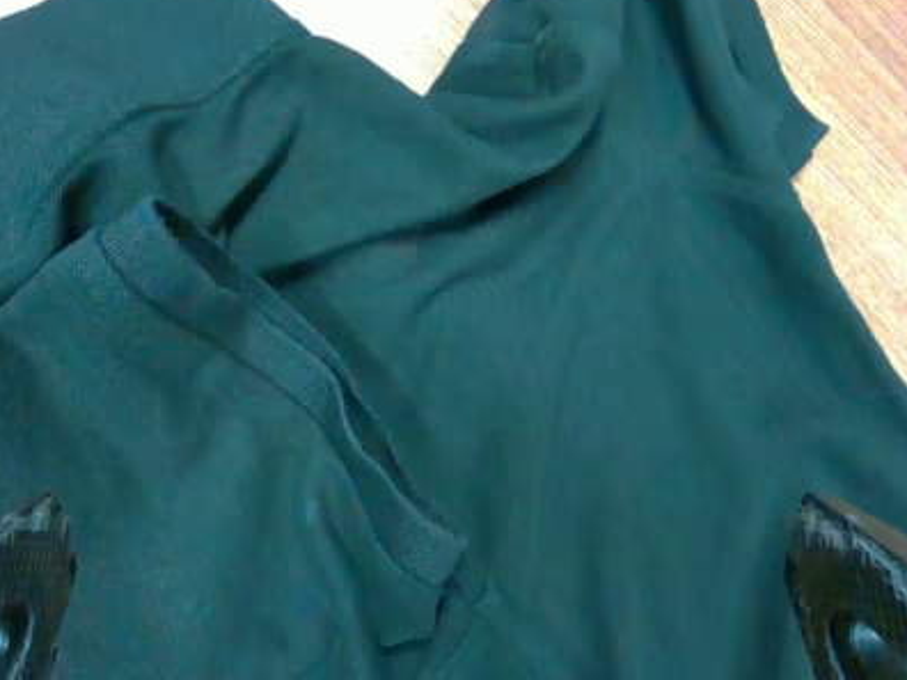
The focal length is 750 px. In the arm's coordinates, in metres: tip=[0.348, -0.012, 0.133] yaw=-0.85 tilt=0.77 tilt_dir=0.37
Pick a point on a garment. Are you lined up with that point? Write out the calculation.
Garment: pixel (422, 360)
Where the gripper would land, going straight down: (292, 493)
Gap right in the image ≈ 0.042 m
Gap up in the image ≈ 0.042 m
Image right, in the arm's axes = (cos(yaw), sin(yaw)) = (cos(-0.85), sin(-0.85)) = (0.660, -0.751)
Image up, in the arm's axes = (-sin(yaw), cos(yaw)) = (0.751, 0.660)
Move = gap right × image right + gap up × image up = 0.042 × (0.660, -0.751) + 0.042 × (0.751, 0.660) = (0.059, -0.004) m
Target = tip + move = (0.348, -0.012) + (0.059, -0.004) = (0.407, -0.016) m
Length of the move = √(0.059² + (-0.004)²) = 0.059 m
Lined up (within 0.02 m)? 0.059 ≥ 0.02, so no
